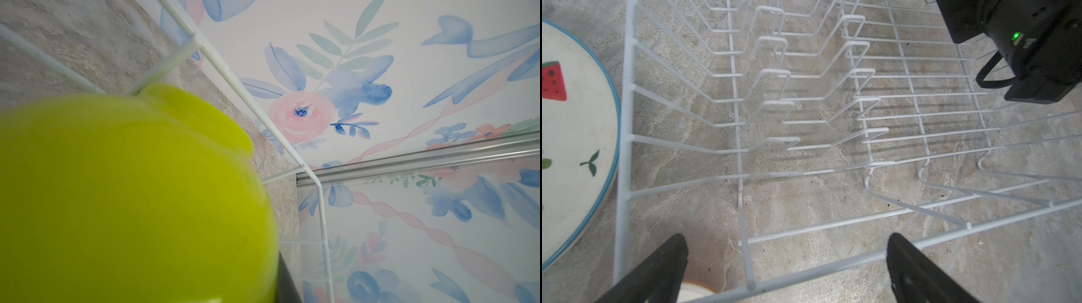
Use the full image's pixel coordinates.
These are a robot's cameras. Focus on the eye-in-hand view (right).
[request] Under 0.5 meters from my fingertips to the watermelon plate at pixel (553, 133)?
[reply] Yes
